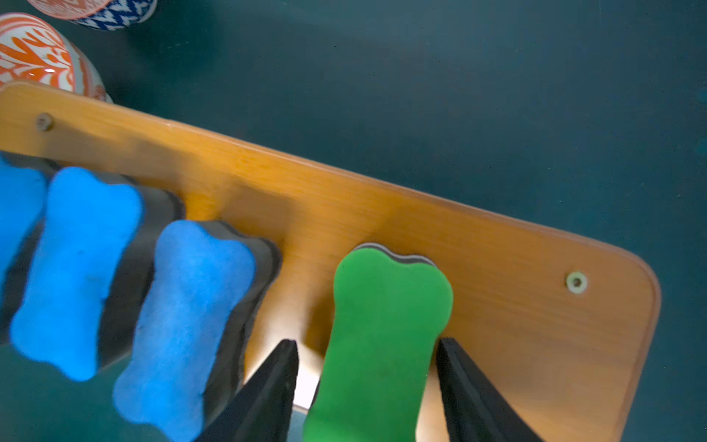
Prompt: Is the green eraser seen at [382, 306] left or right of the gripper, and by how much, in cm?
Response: 0.3 cm to the right

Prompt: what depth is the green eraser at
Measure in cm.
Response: 7.9 cm

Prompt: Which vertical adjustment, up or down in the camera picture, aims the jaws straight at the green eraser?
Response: Up

